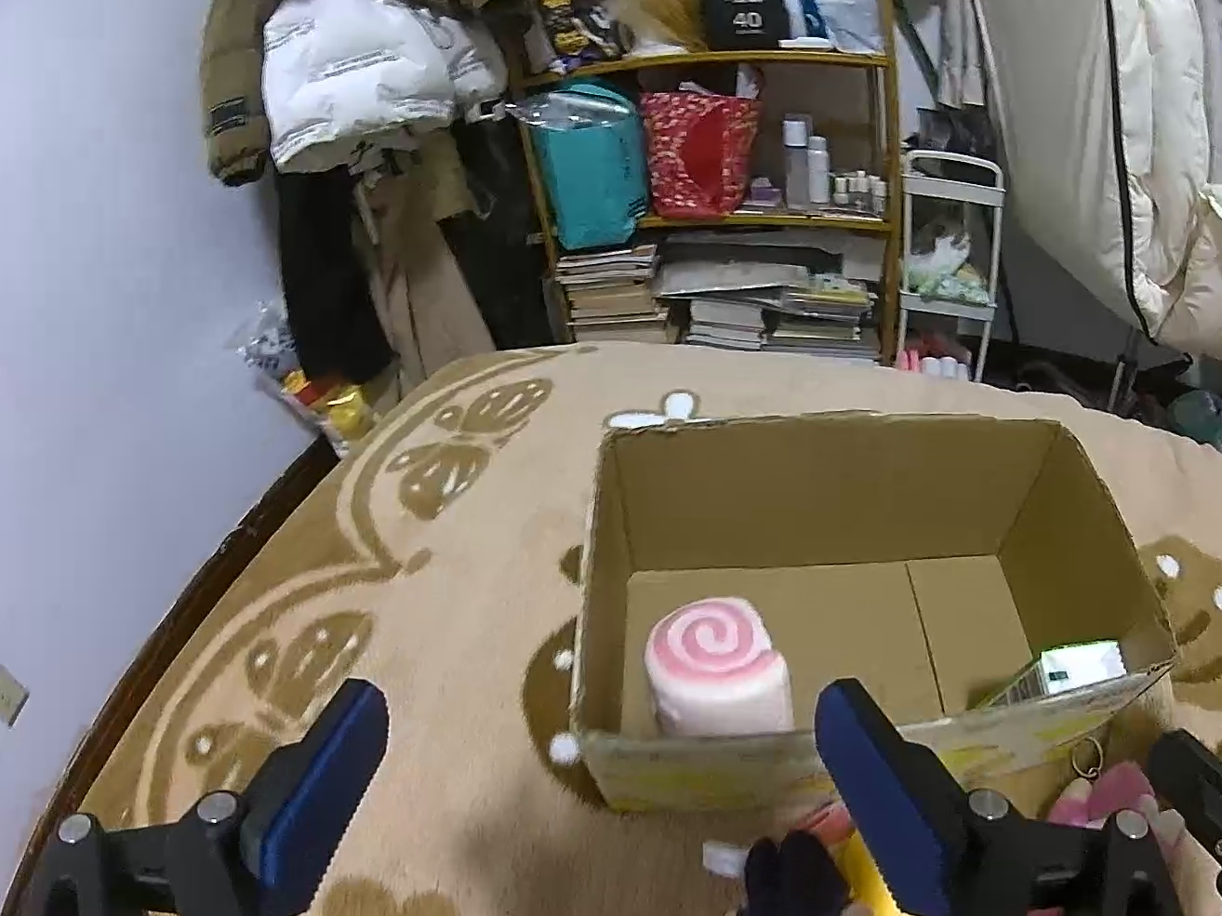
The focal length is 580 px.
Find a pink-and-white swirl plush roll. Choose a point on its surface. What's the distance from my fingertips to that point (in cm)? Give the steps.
Where the fingertips would meet: pixel (601, 677), depth ≈ 13.1 cm
Pink-and-white swirl plush roll: pixel (718, 669), depth ≈ 21.3 cm
Forward = object depth - fingertip depth = 21.3 - 13.1 = 8.2 cm
Right of the fingertips ≈ 4.5 cm
Down from the fingertips ≈ 2.0 cm
Total distance = √(forward² + right² + down²) = √(8.2² + 4.5² + 2.0²) = 9.6 cm
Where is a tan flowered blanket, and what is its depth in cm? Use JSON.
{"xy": [330, 664], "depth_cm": 33.2}
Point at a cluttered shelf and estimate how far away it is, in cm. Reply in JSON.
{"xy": [723, 198], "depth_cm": 91.0}
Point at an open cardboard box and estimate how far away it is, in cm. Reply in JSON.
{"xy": [806, 487], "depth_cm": 27.2}
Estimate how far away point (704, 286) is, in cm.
104.9
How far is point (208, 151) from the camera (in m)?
0.613
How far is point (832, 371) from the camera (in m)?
0.490
